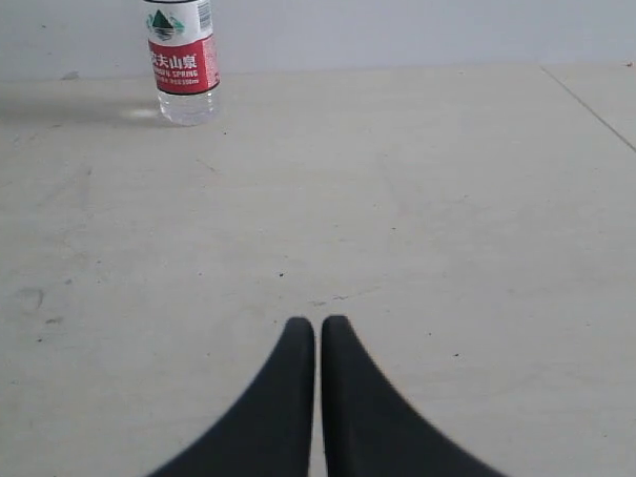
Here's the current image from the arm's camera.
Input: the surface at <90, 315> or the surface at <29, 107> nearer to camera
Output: the surface at <90, 315>
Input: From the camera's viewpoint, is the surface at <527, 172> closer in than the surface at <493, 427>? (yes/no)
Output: no
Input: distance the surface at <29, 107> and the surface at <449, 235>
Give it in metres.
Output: 0.468 m
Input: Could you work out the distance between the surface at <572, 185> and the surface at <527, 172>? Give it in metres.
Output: 0.039 m
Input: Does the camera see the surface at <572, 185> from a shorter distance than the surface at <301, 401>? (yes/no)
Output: no
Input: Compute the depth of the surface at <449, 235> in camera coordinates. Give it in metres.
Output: 0.402 m
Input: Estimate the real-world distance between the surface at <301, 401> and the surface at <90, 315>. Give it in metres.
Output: 0.297 m
